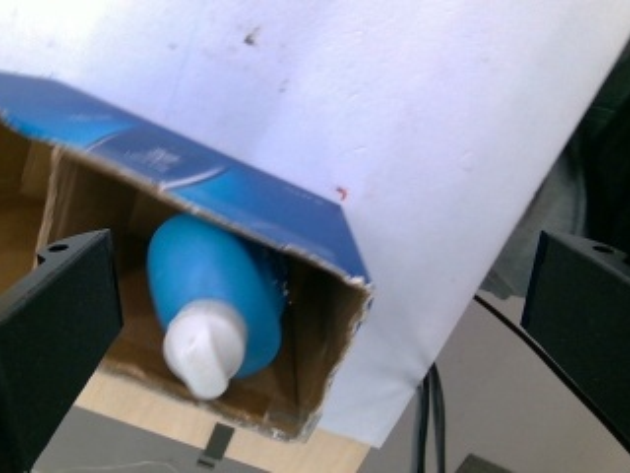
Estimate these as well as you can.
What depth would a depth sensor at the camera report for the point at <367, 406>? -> 41.5cm
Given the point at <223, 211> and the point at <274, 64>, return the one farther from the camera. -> the point at <274, 64>
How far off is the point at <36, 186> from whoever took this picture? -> 33.0cm
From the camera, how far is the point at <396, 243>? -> 36.7cm
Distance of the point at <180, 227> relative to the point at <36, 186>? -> 21.6cm
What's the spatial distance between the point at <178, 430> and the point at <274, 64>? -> 36.0cm
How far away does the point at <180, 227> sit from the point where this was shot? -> 19.5cm
